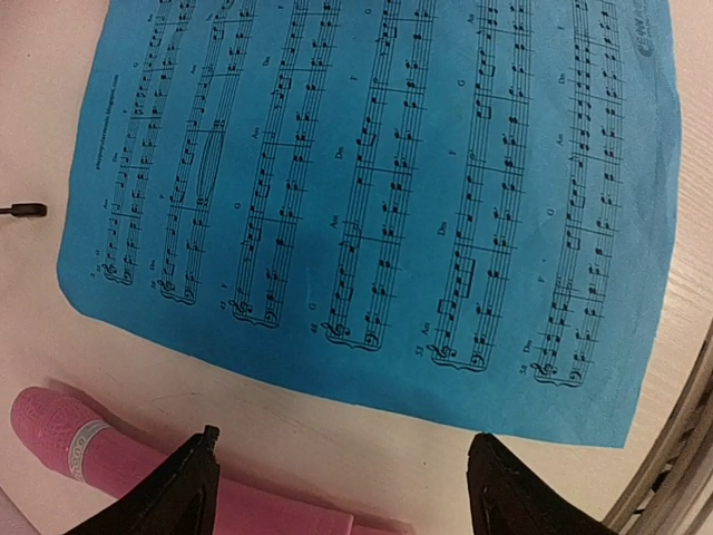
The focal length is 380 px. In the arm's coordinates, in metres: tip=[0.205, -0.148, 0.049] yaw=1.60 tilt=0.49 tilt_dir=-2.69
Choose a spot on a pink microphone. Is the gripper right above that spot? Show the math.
Pink microphone: pixel (146, 459)
Spot straight below the gripper: (372, 395)
Gap right in the image ≈ -0.103 m
Gap up in the image ≈ -0.042 m
Image right, in the arm's axes = (cos(yaw), sin(yaw)) = (cos(1.60), sin(1.60)) = (-0.029, 1.000)
Image up, in the arm's axes = (-sin(yaw), cos(yaw)) = (-1.000, -0.029)
Move = gap right × image right + gap up × image up = -0.103 × (-0.029, 1.000) + (-0.042) × (-1.000, -0.029) = (0.045, -0.102) m
New position = tip + move = (0.205, -0.148) + (0.045, -0.102) = (0.250, -0.250) m
Distance to move = √(0.045² + (-0.102)²) = 0.111 m
Lined up (within 0.02 m)? 0.111 ≥ 0.02, so no
